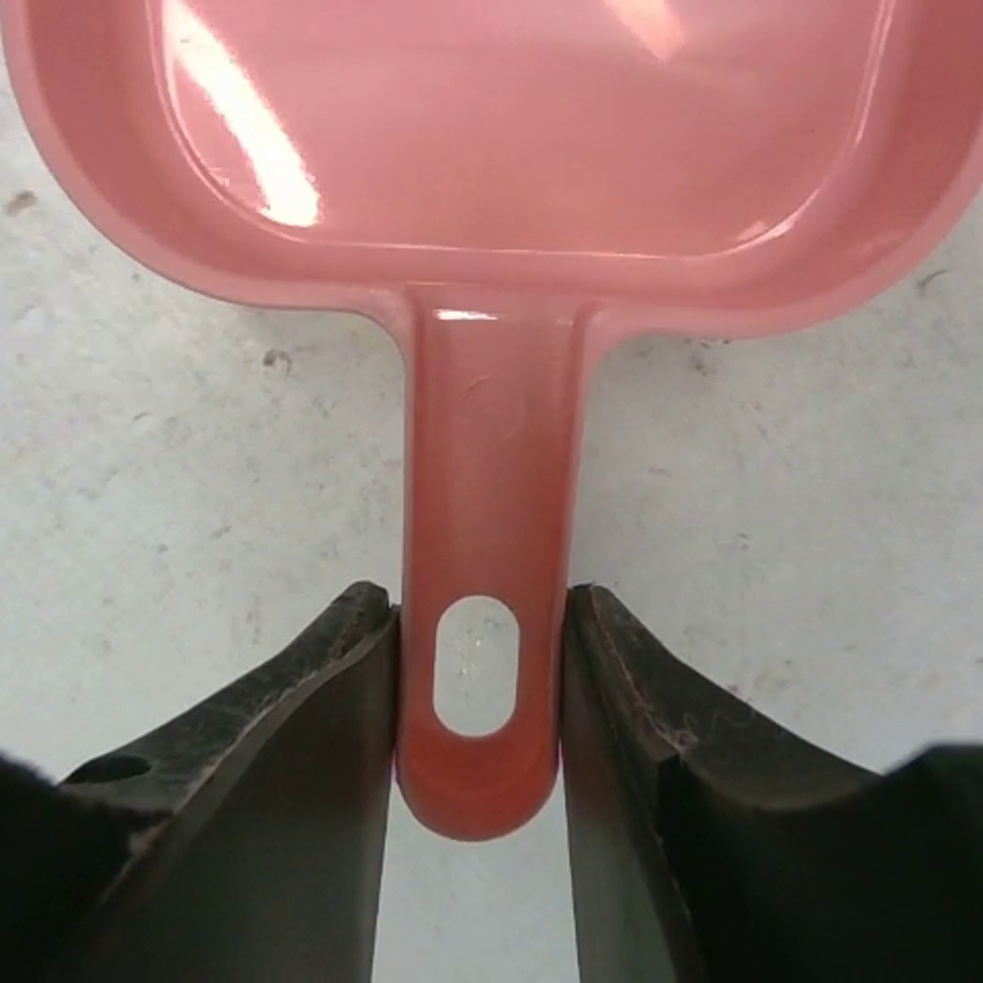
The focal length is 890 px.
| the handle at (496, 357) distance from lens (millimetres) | 125 |
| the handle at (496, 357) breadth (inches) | 0.9 |
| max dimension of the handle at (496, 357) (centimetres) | 8.1 |
